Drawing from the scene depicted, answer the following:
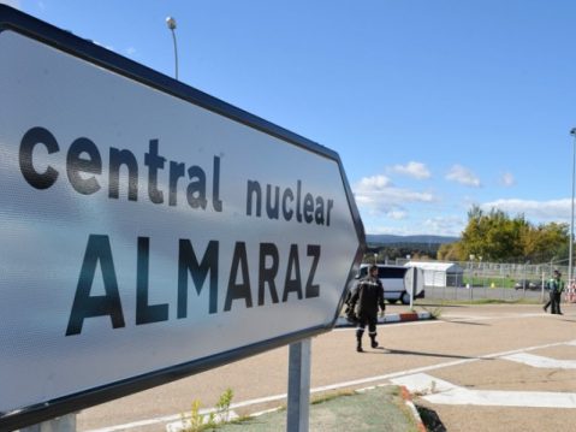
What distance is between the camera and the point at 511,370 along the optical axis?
936cm

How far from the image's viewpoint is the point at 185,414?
6183 mm

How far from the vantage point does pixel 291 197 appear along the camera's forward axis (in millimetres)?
2132

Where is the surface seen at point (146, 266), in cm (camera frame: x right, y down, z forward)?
(-33, 12, 138)

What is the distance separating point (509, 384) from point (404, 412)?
3.01m

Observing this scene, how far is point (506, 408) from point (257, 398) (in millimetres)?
2995

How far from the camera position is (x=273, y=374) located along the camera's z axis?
8627 mm

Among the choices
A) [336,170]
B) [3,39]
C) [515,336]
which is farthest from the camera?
[515,336]

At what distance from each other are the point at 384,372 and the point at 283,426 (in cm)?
406

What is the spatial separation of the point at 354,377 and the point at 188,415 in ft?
10.7

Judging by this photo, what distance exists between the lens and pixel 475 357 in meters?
10.5

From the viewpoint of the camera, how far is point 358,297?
12170 millimetres

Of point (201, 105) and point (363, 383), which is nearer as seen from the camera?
point (201, 105)

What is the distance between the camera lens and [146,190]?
1387mm

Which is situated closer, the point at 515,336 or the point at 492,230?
the point at 515,336

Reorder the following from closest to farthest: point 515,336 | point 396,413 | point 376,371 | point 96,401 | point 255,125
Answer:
point 96,401 < point 255,125 < point 396,413 < point 376,371 < point 515,336

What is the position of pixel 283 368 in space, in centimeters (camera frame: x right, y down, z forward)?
(-7, 234, 905)

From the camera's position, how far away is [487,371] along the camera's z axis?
9.22 meters

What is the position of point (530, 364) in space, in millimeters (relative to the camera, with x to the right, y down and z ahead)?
(4184, 2549, 9928)

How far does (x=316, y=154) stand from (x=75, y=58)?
127 centimetres

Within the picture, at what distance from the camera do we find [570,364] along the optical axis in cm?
1006

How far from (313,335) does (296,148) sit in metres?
0.75

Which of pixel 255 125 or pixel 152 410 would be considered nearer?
pixel 255 125
